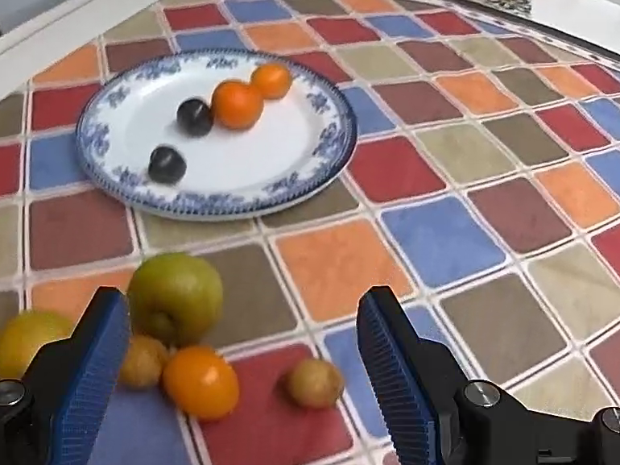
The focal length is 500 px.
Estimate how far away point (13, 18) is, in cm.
108.0
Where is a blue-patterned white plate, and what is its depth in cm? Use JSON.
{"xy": [260, 170], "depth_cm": 35.2}
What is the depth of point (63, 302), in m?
0.267
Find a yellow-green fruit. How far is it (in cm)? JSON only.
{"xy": [18, 341], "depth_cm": 19.9}
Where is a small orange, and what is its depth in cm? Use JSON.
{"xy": [202, 384], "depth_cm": 20.7}
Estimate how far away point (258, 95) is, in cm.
38.3
